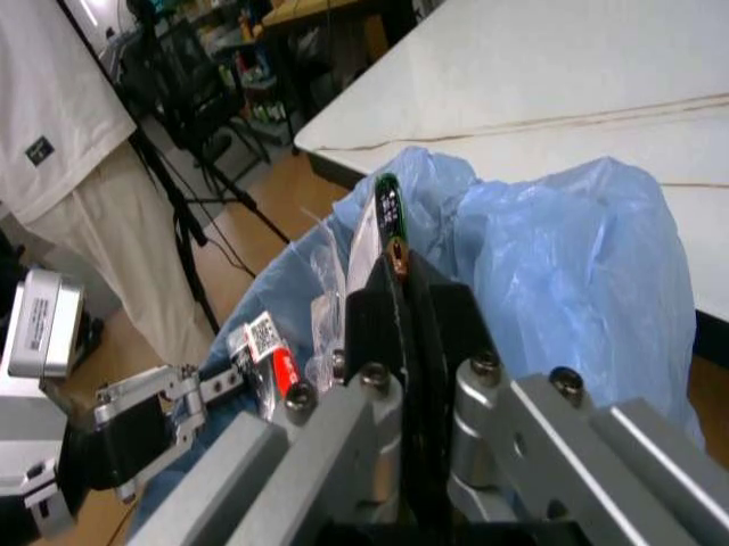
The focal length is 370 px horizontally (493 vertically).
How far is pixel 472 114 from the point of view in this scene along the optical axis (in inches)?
16.17

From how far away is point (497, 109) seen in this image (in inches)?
15.55

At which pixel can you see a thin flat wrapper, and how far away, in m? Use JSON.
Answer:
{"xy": [387, 209], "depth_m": 0.150}

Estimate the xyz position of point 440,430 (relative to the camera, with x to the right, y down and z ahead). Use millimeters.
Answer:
(20, 29, 92)

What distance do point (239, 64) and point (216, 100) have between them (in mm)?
282

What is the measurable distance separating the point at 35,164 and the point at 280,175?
1.848 metres

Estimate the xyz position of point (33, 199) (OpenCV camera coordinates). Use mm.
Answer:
(-756, -136, 842)

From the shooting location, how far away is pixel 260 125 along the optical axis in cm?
297.8

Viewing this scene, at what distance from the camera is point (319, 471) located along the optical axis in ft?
0.208

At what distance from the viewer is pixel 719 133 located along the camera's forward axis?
255 millimetres

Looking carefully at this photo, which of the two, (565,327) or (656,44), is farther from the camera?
(656,44)

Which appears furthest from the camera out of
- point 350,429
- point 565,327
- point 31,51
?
point 31,51

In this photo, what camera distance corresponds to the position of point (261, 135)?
9.856 ft

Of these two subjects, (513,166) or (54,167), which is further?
(54,167)

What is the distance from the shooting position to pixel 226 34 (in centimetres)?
289.4

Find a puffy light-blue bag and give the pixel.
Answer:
(568, 251)

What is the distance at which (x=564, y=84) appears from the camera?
36.8cm

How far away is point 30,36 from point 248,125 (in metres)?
2.281

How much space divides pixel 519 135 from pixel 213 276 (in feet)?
6.861
